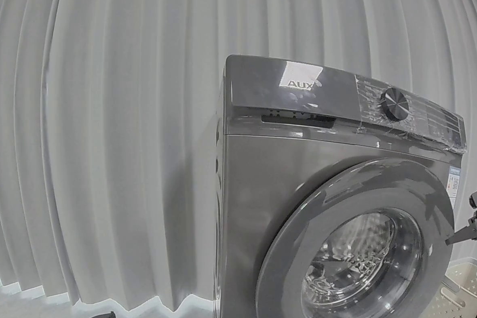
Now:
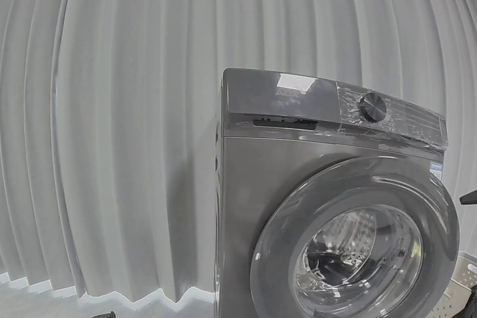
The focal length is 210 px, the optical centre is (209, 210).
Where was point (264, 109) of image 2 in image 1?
[273, 102]
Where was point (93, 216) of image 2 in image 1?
[85, 220]
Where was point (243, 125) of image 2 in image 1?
[247, 121]
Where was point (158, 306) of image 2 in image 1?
[154, 315]
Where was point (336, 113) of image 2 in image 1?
[356, 109]
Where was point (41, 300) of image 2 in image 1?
[34, 306]
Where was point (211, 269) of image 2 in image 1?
[210, 276]
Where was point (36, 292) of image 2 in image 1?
[29, 298]
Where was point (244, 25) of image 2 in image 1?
[247, 17]
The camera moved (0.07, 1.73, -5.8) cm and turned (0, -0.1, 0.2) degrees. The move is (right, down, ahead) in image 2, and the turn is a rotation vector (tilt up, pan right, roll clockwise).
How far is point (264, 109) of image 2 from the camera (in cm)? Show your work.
In image 1: (273, 102)
Lens distortion: too large to triangulate
Depth ≈ 33.6 cm
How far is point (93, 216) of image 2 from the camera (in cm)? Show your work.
In image 1: (85, 220)
Lens distortion: too large to triangulate
Depth ≈ 85.2 cm
